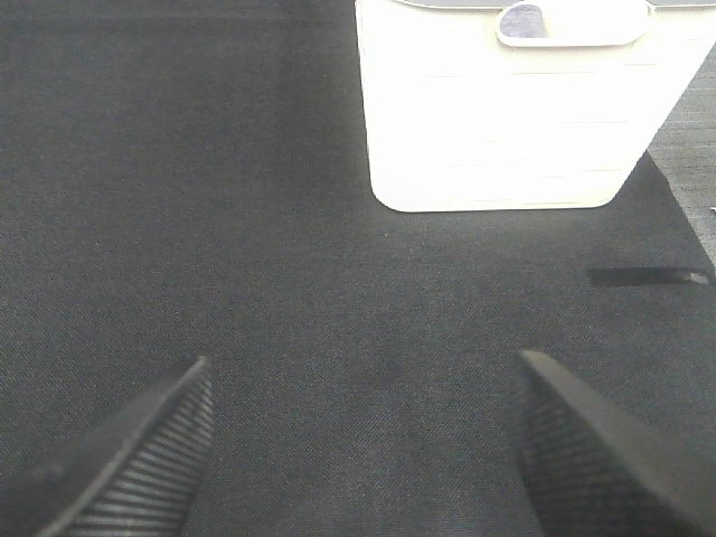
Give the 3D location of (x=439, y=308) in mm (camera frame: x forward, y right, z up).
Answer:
(425, 61, -45)

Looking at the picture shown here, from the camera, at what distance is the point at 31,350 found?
39.7 centimetres

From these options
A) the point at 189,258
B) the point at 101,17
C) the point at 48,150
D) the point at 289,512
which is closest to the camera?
the point at 289,512

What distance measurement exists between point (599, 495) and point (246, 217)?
0.419 metres

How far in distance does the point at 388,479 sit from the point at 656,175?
1.228ft

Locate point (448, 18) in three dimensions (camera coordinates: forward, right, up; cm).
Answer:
(32.8, 5.2, 13.5)

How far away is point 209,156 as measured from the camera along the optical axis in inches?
20.73

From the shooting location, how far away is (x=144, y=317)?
416mm

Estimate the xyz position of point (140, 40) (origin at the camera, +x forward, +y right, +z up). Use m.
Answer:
(0.642, -0.248, 0.237)

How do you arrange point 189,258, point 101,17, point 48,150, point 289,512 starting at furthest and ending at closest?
1. point 101,17
2. point 48,150
3. point 189,258
4. point 289,512

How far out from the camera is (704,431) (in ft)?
1.212

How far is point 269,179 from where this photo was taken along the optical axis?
509 millimetres

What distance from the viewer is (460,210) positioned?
488mm

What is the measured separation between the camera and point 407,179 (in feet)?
1.470

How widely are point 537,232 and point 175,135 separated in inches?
13.74

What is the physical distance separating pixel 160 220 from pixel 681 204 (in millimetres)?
453

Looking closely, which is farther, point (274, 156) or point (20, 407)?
point (274, 156)

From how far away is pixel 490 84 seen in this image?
367 mm

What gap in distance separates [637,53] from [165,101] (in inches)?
17.12

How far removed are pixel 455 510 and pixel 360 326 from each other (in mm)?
138

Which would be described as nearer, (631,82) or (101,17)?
(631,82)

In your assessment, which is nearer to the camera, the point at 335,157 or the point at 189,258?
the point at 189,258

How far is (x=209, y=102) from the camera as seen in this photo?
1.891 ft
